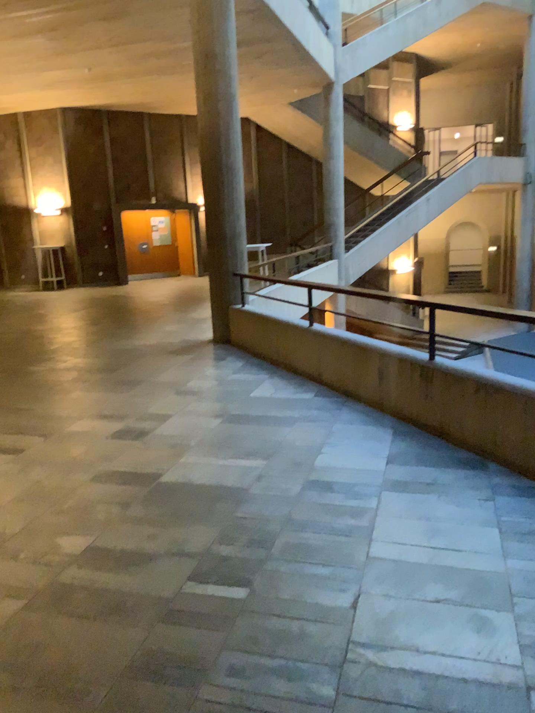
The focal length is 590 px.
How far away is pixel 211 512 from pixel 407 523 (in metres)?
1.04

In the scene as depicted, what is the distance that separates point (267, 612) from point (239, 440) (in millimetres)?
2000

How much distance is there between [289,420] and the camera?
471 centimetres

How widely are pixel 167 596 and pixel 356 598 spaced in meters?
0.80

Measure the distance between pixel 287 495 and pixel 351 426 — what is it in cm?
125

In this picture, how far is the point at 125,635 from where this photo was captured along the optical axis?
2285 millimetres

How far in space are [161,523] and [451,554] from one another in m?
1.47

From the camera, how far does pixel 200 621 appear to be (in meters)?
2.35

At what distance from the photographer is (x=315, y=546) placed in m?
2.86

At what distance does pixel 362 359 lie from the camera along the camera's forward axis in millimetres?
4988

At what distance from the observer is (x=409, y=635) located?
2.21 m

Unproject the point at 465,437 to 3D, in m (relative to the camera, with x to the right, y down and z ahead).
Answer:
(1.32, 0.59, 3.93)

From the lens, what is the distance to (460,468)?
3.65 metres

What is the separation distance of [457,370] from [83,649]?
9.28ft

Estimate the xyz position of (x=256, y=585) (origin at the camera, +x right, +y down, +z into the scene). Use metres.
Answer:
(-0.04, 1.02, 2.57)

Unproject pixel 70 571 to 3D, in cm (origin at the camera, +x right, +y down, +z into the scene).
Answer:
(-91, 103, 273)

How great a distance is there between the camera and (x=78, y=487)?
3621mm

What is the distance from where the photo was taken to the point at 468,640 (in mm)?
2170
